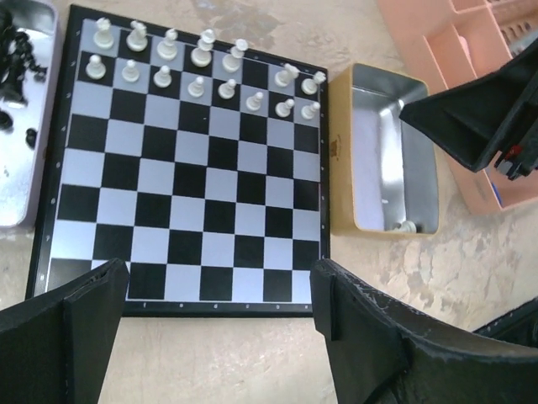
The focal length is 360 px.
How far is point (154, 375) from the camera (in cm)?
31.9
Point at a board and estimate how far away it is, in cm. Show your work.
Position in the image: (186, 184)
Opposite edges: (170, 315), (209, 65)
Apparent size = sqrt((209 - 170)^2 + (315 - 65)^2) = 253 px
True size ≈ 24.9 cm
Distance = focal length * true size / apparent size = 360 * 24.9 / 253 = 35.4 cm
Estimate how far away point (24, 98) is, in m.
0.320
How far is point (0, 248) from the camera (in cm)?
29.6
